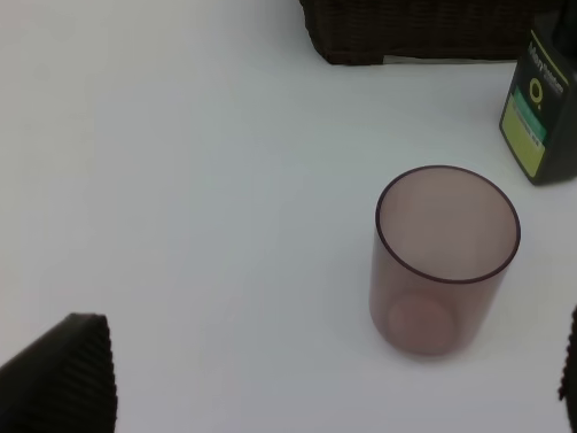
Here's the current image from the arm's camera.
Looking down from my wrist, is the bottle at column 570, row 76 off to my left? No
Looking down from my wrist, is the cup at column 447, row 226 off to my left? No
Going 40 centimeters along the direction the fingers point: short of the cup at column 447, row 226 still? No
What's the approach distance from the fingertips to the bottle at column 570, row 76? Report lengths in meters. The bottle at column 570, row 76: 0.276 meters.
